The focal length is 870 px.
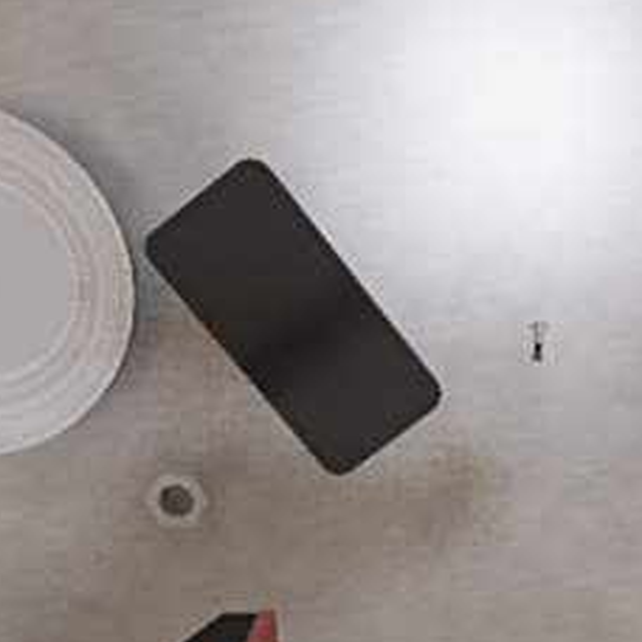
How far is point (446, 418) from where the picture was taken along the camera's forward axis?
1.351 ft

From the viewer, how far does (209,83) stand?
401 mm

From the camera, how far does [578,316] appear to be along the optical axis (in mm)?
397

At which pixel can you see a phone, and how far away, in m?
(294,316), 0.404 m

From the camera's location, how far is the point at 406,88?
1.284 feet

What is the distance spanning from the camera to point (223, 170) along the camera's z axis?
0.406 m

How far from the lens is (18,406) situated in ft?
1.379

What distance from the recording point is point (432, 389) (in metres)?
0.402

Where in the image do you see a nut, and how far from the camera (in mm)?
[170,511], 425 mm

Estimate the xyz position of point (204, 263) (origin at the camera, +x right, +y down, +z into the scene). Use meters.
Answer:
(-0.050, -0.025, 0.405)

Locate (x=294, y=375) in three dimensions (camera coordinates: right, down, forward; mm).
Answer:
(-11, 26, 409)

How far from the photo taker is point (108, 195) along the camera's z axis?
1.359 feet
